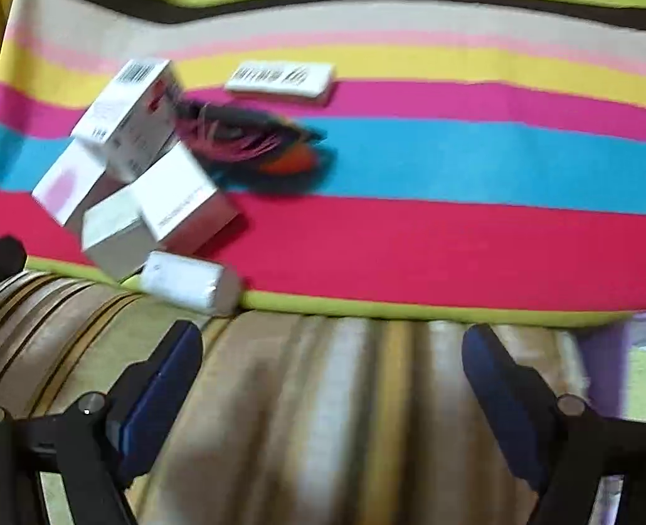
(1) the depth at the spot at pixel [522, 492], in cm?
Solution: 11.0
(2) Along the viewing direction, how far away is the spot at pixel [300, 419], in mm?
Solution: 138
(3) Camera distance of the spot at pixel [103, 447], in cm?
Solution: 6.6
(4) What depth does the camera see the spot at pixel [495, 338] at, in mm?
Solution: 102
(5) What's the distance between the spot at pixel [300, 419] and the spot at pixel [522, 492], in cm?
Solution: 8.9
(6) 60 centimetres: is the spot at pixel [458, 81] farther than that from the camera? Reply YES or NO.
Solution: NO
